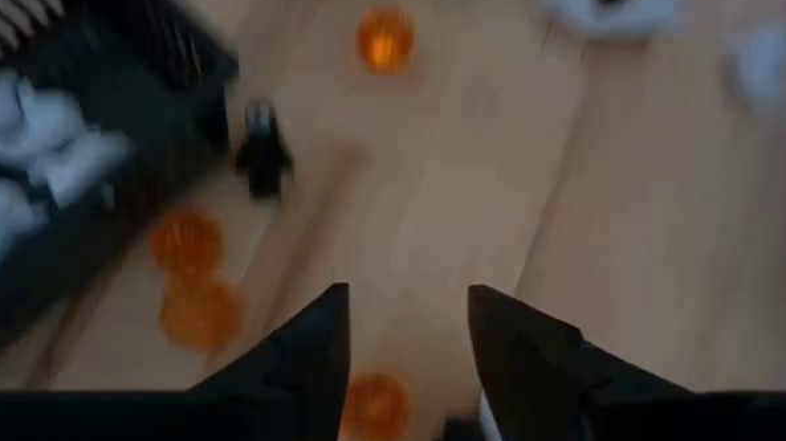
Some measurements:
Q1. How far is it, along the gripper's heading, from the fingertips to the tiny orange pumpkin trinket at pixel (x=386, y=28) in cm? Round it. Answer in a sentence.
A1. Measured along the approach axis, the fingertips are short of the tiny orange pumpkin trinket at pixel (x=386, y=28) by 10 cm.

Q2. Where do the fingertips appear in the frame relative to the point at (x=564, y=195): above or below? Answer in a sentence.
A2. The fingertips appear below the point at (x=564, y=195) in the frame.

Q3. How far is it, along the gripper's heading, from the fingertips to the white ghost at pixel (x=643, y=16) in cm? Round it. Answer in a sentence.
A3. Measured along the approach axis, the fingertips are short of the white ghost at pixel (x=643, y=16) by 10 cm.

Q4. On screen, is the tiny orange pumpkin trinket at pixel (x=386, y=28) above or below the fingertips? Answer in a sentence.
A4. The tiny orange pumpkin trinket at pixel (x=386, y=28) appears above the fingertips in the photo.

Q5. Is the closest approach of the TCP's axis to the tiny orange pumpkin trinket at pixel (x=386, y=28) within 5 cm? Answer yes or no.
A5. no

